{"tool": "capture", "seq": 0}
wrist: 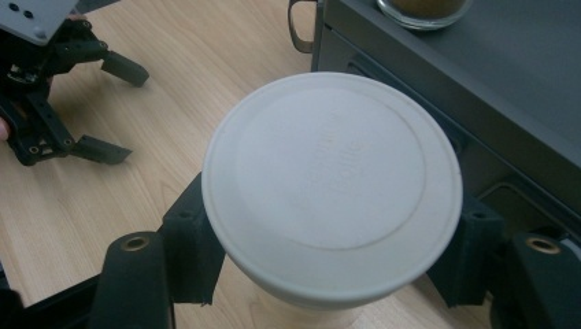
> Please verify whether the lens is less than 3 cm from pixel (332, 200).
No.
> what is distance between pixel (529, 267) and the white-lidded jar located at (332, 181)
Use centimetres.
4 cm.
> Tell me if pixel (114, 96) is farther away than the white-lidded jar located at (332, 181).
Yes.
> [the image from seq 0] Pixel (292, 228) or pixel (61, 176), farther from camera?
Pixel (61, 176).
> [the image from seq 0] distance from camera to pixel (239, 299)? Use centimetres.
21 cm.
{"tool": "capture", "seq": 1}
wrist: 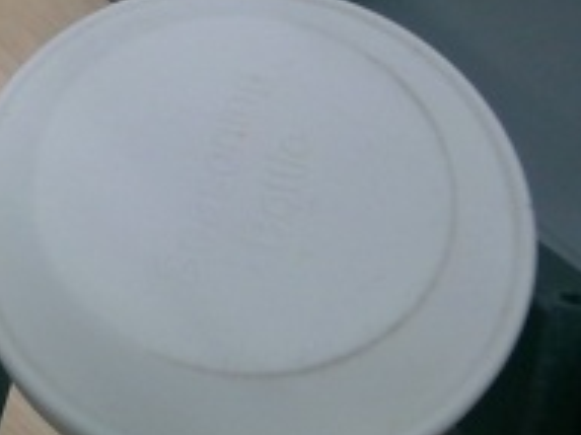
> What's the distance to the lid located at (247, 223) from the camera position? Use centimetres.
7 cm.
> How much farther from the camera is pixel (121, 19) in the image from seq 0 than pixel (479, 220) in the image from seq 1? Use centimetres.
29 cm.
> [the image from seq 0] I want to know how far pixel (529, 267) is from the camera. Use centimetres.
6 cm.
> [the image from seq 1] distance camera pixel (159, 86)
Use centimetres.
8 cm.
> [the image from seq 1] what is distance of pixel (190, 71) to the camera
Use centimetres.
8 cm.
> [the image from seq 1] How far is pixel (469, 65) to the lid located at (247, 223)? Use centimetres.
17 cm.
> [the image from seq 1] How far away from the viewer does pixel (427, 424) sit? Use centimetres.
7 cm.
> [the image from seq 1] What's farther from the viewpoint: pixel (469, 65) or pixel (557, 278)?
Pixel (469, 65).
